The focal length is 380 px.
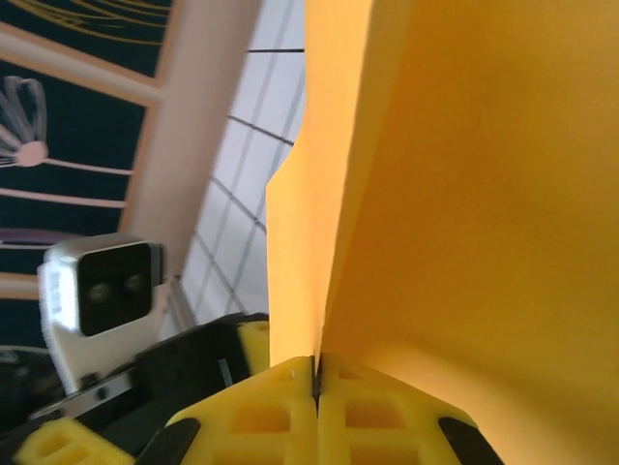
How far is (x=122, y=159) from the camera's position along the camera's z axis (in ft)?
1.949

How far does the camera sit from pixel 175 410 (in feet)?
0.666

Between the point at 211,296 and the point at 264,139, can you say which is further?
the point at 211,296

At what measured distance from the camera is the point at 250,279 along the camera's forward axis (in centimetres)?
44.6

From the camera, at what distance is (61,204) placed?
58.0 cm

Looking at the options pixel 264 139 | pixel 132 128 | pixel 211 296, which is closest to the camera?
pixel 264 139

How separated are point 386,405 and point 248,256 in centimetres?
40.4

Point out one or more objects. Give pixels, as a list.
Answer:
- paper (455, 194)

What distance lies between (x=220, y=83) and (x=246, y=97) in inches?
3.65

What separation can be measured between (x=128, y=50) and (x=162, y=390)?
0.527 meters

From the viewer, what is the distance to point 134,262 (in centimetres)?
18.9

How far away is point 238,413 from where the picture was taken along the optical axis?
0.068 m

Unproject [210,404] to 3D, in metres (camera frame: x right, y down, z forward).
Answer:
(-0.018, 0.030, 0.068)

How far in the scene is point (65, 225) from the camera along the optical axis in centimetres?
59.2

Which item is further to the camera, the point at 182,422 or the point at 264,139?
the point at 264,139

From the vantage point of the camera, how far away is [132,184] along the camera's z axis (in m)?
0.613

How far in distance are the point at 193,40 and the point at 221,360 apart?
52.4 centimetres

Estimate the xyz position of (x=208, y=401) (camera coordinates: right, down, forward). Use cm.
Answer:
(-1.8, 3.0, 6.9)
